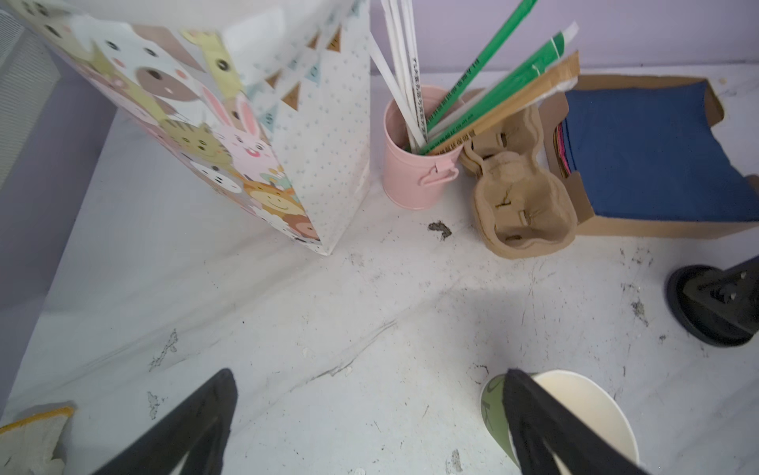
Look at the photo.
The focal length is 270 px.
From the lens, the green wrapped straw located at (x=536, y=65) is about 20.4 centimeters away.
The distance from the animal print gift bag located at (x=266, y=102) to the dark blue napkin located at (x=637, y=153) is 46.4 centimeters.
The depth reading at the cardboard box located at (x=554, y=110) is 36.9 centimeters.
